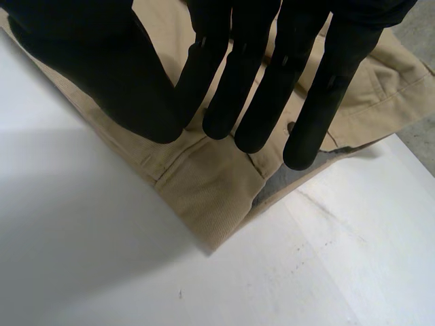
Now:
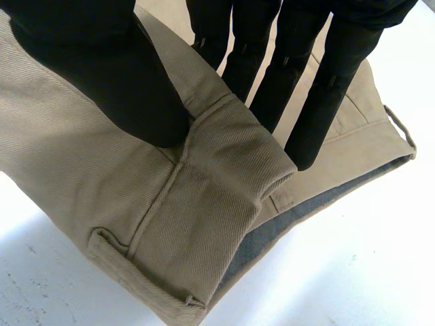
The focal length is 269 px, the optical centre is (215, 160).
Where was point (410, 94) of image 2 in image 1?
[426, 238]
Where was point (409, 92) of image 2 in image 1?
[425, 236]
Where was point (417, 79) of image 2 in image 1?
[427, 221]
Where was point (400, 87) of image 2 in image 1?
[416, 229]
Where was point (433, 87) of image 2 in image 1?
out of view
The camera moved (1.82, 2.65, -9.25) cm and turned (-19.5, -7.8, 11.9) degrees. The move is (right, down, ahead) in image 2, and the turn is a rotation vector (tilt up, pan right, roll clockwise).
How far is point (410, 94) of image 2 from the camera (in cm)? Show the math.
In image 1: (426, 238)
Lens distortion: small
Corrected for the turn = (426, 238) rotated by (19.5, 7.8, -11.9) degrees = (493, 95)
Parallax in x = 493 - 410 = 83 px
Pixels from centre = 493 - 215 = 278 px
Depth = (focal length * move right - pixels from centre * move ahead) / parallax = (269 * 1.82 - 278 * (-9.25)) / 83 = (489.58 - (-2571.5)) / 83 = 3061.08 / 83 = 36.9 cm
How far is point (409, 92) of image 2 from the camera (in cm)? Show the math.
In image 1: (425, 236)
Lens distortion: small
Corrected for the turn = (425, 236) rotated by (19.5, 7.8, -11.9) degrees = (491, 93)
Parallax in x = 491 - 409 = 82 px
Pixels from centre = 491 - 215 = 276 px
Depth = (focal length * move right - pixels from centre * move ahead) / parallax = (269 * 1.82 - 276 * (-9.25)) / 82 = (489.58 - (-2553)) / 82 = 3042.58 / 82 = 37.1 cm
